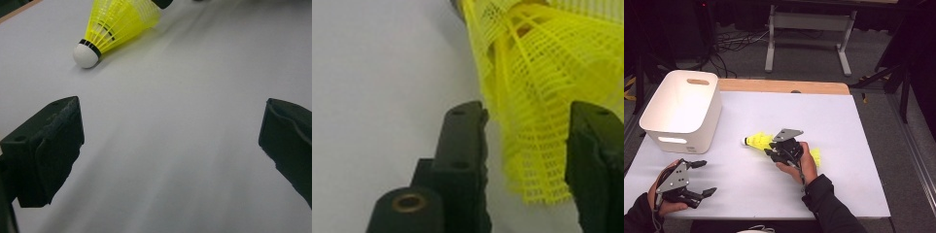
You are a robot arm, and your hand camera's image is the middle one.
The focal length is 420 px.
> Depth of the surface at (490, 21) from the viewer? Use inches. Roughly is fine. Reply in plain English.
From the look of it, the surface at (490, 21) is 5 inches from the camera.
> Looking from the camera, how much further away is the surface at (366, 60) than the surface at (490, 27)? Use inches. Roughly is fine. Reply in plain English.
The surface at (366, 60) sits deeper in the scene than the surface at (490, 27), by 2 inches.
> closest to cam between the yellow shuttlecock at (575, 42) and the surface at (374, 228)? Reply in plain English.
Of the two, the yellow shuttlecock at (575, 42) and the surface at (374, 228), the one nearest the camera is the surface at (374, 228).
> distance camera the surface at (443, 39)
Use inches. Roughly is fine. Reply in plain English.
Seen from the camera, the surface at (443, 39) lies at a depth of 7 inches.
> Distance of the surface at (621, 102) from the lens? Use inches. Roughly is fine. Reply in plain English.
Along the camera's viewing axis, the surface at (621, 102) is 6 inches out.
